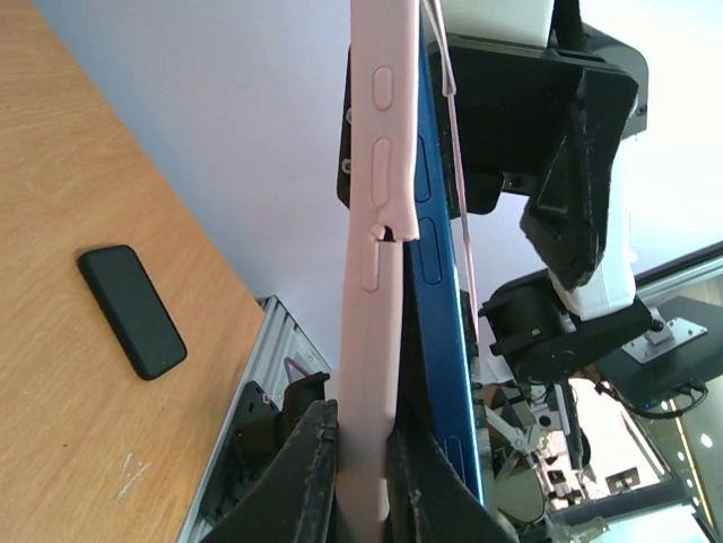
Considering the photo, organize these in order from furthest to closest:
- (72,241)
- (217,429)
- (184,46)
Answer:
(184,46) > (217,429) > (72,241)

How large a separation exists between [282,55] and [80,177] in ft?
1.008

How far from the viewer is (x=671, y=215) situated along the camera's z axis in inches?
28.32

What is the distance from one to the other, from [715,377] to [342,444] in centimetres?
74.6

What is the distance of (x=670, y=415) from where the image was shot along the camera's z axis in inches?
21.83

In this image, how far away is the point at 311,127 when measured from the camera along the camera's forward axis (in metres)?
0.661

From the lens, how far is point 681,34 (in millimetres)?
590

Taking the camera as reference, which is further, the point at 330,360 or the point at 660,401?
the point at 330,360

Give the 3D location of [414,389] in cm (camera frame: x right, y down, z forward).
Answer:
(1.1, 2.4, 8.8)

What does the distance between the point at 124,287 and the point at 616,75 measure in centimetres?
47.8

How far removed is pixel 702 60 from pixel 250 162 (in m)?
0.658

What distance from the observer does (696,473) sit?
3169mm

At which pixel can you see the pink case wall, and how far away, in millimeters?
(374, 284), 75 millimeters

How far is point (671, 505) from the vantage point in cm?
279.0

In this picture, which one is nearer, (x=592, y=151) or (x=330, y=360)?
(x=592, y=151)

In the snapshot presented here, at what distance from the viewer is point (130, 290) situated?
0.480 metres

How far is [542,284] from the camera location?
0.451 metres

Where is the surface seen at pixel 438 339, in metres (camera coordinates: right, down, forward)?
(0.016, 0.014, 0.086)

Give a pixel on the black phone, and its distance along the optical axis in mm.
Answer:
(132,311), 470 mm
